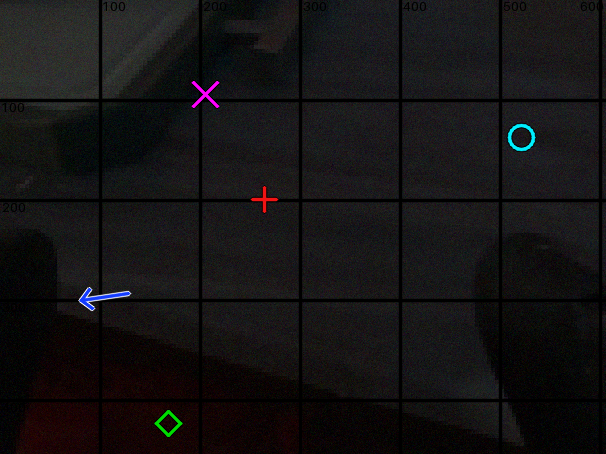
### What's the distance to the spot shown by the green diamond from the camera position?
44.3 cm or so.

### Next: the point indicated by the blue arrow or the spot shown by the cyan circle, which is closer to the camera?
Looks like the point indicated by the blue arrow.

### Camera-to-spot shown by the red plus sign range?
The depth is 20.9 cm.

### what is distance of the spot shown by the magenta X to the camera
Somewhere near 25.4 cm.

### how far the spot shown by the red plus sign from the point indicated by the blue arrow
The distance is about 6.4 cm.

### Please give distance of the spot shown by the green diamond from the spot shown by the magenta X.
About 26.8 cm apart.

